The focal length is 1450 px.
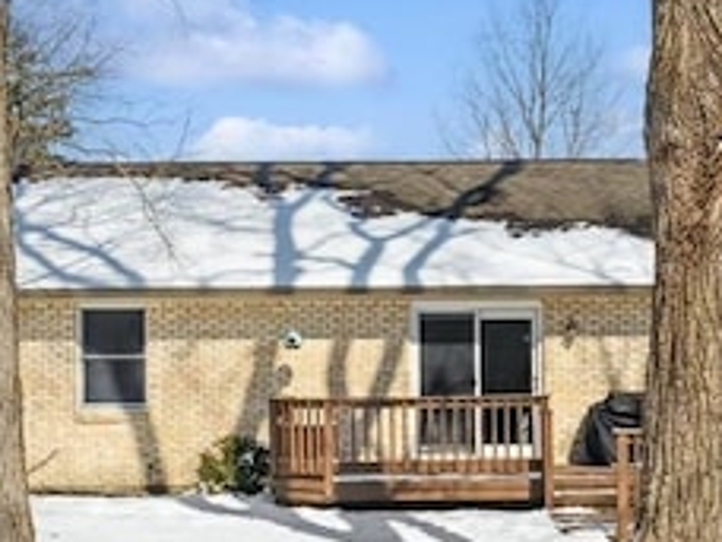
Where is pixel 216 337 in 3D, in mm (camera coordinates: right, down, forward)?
(-1734, 807, 17597)

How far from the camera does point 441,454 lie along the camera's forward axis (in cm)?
1570

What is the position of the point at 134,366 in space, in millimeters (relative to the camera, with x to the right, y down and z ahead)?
(-2740, 1156, 17700)

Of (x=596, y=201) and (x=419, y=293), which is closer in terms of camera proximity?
(x=419, y=293)

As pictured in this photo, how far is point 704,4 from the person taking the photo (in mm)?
8135

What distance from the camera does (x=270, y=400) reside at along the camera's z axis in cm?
1660

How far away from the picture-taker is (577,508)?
15.4m

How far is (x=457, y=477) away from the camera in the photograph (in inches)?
604

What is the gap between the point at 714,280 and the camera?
26.0 ft

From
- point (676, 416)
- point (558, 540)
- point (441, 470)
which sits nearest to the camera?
point (676, 416)

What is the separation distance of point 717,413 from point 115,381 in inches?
432

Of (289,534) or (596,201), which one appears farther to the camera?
(596,201)

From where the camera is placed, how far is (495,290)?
16.8 meters

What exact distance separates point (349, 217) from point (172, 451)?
13.7ft

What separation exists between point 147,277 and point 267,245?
176cm

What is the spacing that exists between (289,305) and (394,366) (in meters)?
1.45

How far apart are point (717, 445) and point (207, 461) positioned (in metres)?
10.1

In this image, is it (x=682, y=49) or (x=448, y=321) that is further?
(x=448, y=321)

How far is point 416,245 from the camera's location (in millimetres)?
18179

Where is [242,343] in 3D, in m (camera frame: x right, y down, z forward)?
(-1.43, 0.88, 17.60)

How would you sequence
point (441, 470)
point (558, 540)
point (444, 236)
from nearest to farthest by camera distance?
point (558, 540), point (441, 470), point (444, 236)

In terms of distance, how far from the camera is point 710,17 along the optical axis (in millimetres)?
8126

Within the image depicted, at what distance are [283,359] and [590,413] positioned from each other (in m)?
3.73
